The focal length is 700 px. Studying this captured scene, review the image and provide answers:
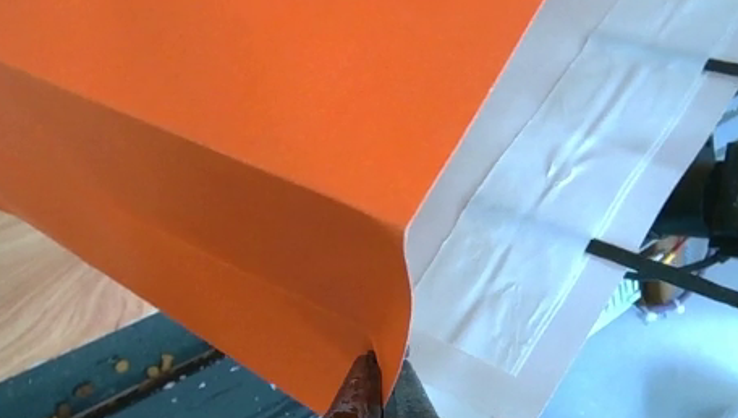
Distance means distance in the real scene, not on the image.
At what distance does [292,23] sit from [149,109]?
24mm

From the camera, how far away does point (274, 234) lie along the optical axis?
0.11 meters

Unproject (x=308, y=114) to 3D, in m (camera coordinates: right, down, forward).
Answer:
(-0.008, -0.012, 0.096)

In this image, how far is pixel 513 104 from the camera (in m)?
0.22

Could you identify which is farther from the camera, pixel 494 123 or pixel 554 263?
pixel 494 123

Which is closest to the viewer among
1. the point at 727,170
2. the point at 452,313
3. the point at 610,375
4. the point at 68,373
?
the point at 452,313

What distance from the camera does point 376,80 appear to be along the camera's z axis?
0.309ft

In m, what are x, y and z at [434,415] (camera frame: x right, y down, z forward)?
(0.010, 0.032, 0.104)

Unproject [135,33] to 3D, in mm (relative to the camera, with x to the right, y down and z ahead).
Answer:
(-36, -26, 111)

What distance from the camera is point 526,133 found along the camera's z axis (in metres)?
0.22

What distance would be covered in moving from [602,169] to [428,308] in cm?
6.5

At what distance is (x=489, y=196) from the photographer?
0.691 feet

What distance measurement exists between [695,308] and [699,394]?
0.310ft

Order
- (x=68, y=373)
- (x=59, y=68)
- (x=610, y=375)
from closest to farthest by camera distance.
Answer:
(x=59, y=68), (x=68, y=373), (x=610, y=375)

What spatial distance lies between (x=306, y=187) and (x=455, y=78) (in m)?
0.02

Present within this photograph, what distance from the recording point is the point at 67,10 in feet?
0.39

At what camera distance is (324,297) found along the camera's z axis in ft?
0.38

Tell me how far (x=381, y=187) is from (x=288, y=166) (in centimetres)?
1.4

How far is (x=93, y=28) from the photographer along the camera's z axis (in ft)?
0.38

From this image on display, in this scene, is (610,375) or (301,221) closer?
(301,221)

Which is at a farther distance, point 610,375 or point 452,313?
point 610,375

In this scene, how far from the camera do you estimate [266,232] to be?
11.0 centimetres
